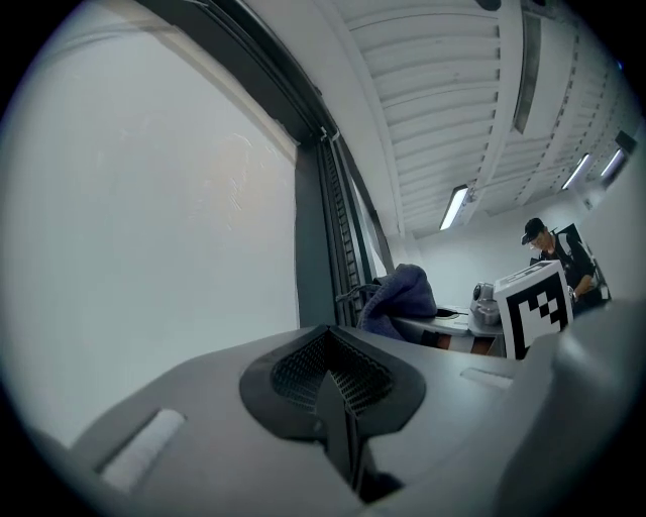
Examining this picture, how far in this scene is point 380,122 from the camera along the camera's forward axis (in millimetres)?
1000

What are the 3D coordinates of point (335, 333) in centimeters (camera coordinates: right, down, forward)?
(0.7, 5.1, 9.2)

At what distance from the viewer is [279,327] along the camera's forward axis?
158mm

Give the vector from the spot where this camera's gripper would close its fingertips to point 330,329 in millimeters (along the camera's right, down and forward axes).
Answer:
(-4, -3, -13)

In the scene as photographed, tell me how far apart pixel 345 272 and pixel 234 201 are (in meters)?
0.157

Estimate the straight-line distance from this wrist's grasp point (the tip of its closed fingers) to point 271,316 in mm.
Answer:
80

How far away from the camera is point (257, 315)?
14.0 cm

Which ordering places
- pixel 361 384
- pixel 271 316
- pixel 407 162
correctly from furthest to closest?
pixel 407 162 → pixel 271 316 → pixel 361 384

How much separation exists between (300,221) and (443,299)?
3.365 m

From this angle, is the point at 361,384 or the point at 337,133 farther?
the point at 337,133

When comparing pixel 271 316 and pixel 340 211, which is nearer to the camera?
pixel 271 316

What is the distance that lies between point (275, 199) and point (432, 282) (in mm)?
3384

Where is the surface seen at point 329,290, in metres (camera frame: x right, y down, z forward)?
(0.006, 0.044, 0.188)

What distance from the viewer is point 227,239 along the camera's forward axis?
13.3cm

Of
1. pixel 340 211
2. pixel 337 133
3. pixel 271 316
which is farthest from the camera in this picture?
pixel 337 133

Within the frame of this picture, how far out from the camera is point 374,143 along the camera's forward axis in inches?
45.50

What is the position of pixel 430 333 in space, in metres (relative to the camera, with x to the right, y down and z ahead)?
(0.096, 0.072, 0.113)

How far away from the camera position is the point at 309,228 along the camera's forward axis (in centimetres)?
23.2

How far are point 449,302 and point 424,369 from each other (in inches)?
135.61

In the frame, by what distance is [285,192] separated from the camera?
0.247 meters

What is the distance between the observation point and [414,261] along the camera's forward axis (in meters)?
2.844

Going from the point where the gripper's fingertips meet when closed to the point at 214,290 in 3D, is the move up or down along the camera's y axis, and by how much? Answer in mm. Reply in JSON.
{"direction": "up", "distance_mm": 24}

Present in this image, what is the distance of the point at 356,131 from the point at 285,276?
4.551ft

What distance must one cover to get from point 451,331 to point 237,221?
0.759ft

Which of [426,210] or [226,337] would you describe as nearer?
[226,337]

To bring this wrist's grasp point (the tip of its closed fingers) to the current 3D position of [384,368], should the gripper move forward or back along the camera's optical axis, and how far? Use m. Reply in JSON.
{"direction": "back", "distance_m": 0.053}

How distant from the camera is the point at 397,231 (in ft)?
8.850
